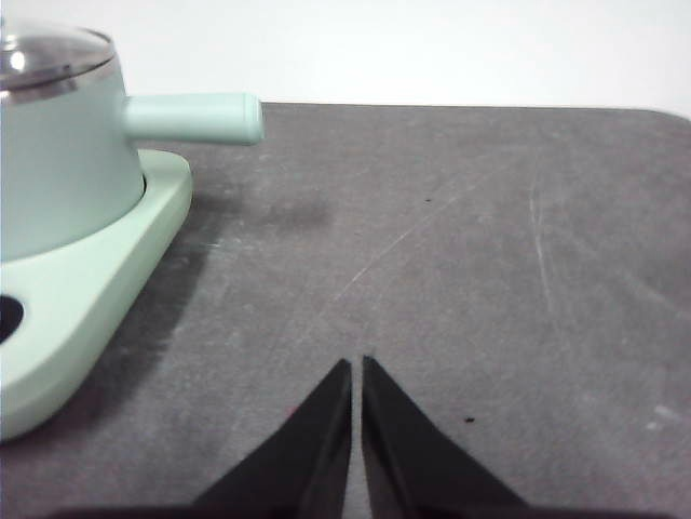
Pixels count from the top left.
What's the depth to pixel column 594, row 492? No need to be exact. Don't use digits. twenty-two centimetres
which of pixel column 342, row 440 and pixel column 200, row 476 does the camera see from farther away pixel column 200, row 476
In terms of depth, which comes first from the camera: pixel column 163, row 185 or pixel column 25, row 437? pixel column 25, row 437
